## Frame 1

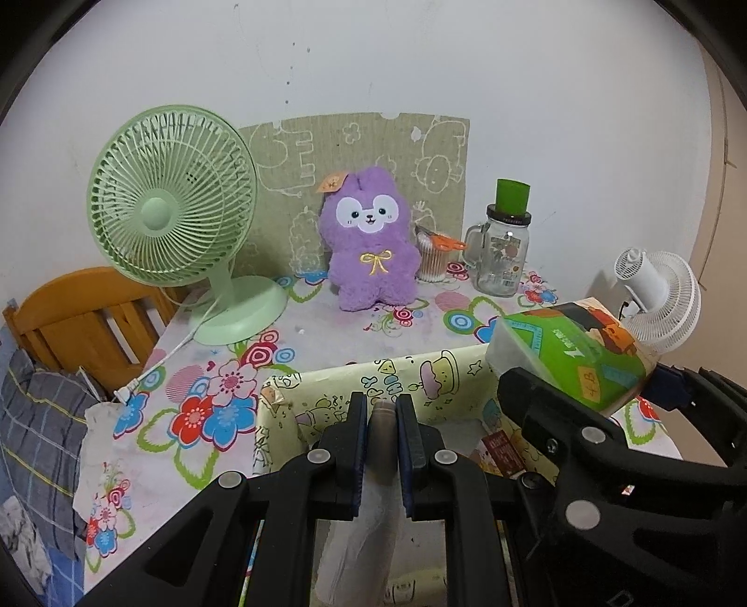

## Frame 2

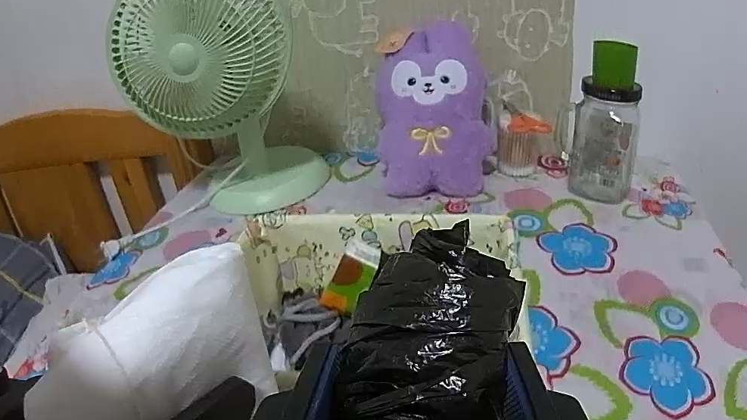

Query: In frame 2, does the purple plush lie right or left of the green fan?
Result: right
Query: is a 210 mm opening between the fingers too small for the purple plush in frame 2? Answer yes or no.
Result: no
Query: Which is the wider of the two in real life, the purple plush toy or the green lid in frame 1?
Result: the purple plush toy
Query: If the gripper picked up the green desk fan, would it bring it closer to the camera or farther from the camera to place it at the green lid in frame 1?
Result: farther
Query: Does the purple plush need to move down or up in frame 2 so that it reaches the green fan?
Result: up
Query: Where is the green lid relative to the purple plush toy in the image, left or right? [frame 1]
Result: right
